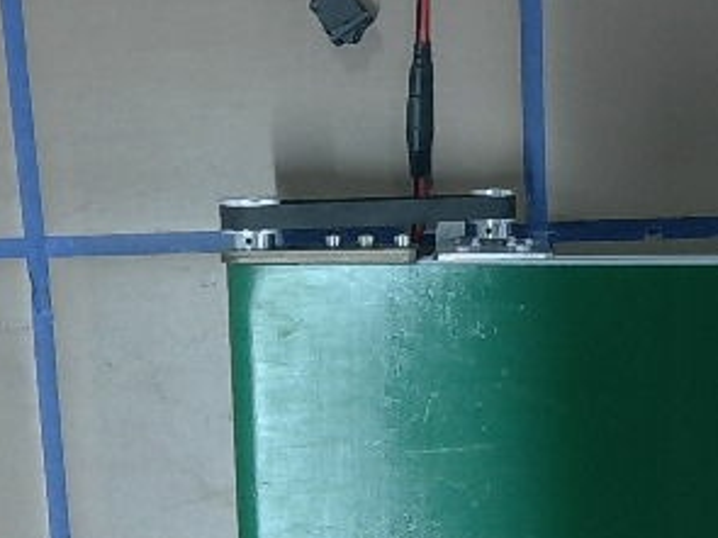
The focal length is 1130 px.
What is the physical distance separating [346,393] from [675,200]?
6.99 inches

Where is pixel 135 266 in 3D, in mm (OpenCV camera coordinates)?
(-106, -1, 546)

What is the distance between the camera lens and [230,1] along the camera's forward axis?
0.52 m

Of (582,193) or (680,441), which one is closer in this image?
(680,441)

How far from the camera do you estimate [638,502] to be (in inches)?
18.06

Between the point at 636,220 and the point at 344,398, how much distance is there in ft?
0.53

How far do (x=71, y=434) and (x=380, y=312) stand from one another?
0.19m

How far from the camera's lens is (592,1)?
505 mm

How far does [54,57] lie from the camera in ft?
1.76

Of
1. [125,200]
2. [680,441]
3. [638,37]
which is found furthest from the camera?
[125,200]

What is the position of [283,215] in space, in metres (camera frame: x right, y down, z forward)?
(-0.031, -0.022, 0.466)

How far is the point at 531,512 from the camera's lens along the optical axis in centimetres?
46.4

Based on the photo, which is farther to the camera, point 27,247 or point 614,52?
point 27,247

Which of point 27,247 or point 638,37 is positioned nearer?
point 638,37

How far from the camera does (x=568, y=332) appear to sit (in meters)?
0.45

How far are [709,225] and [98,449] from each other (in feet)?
1.02

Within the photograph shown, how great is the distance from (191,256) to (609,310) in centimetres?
20.4

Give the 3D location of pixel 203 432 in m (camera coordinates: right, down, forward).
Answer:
(-0.075, 0.079, 0.553)

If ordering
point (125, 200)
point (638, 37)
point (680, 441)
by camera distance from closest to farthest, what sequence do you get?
1. point (680, 441)
2. point (638, 37)
3. point (125, 200)

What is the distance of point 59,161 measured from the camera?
0.54m

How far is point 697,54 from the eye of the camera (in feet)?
1.65

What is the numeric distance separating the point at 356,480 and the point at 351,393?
0.04 metres

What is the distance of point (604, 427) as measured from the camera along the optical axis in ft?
1.50
